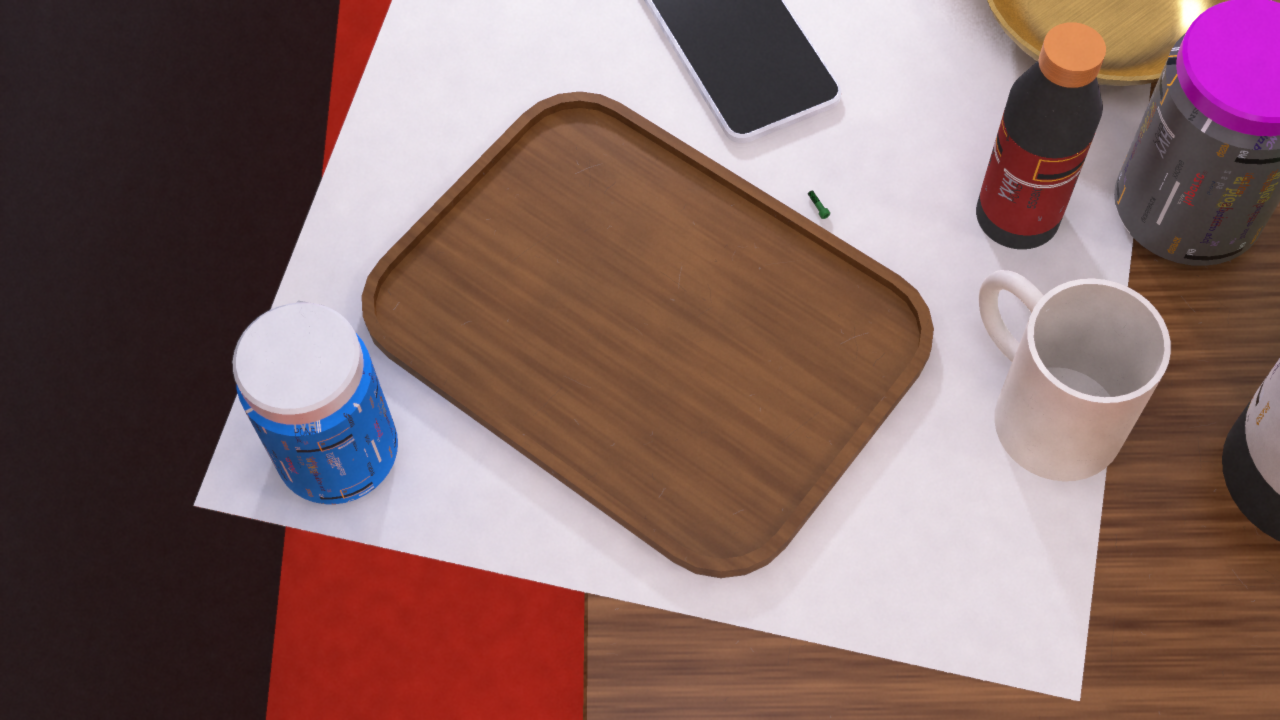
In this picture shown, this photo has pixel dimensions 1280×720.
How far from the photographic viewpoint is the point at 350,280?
2.997ft

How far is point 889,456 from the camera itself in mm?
856

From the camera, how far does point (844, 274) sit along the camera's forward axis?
35.63 inches

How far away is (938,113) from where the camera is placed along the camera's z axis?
0.958 meters

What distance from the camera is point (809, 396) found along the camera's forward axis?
870mm

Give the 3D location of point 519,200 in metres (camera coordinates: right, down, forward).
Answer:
(-0.069, -0.092, 0.933)

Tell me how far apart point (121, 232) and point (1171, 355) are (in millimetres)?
745

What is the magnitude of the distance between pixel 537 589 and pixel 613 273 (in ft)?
2.631

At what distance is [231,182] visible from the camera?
4.919ft

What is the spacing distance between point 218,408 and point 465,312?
0.617 metres

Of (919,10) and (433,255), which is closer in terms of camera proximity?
(433,255)

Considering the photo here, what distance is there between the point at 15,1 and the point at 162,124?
293mm

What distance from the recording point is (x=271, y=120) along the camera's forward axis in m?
1.656

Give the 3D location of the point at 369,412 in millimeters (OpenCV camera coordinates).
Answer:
(-132, 26, 793)

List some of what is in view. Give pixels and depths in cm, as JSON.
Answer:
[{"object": "bottle", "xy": [1043, 140], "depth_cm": 82.3}, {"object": "jar", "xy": [315, 402], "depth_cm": 75.5}]

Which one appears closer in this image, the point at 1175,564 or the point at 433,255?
the point at 1175,564

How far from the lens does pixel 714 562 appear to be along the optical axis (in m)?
0.820

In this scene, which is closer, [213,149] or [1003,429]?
[1003,429]
